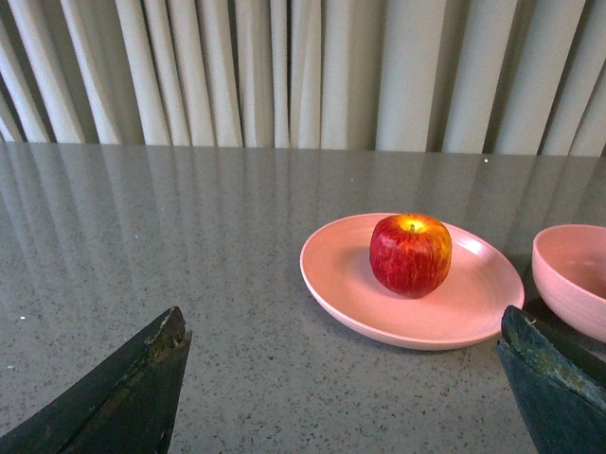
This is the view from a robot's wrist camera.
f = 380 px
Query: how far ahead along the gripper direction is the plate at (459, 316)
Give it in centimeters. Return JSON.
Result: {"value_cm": 16.0}
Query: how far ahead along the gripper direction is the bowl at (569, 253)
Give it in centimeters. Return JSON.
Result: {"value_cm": 22.1}
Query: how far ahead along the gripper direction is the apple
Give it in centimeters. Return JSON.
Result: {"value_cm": 17.9}
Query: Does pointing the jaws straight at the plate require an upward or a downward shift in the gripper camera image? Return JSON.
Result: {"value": "down"}
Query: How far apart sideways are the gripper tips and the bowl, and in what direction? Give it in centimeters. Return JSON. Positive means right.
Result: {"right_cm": 24.5}
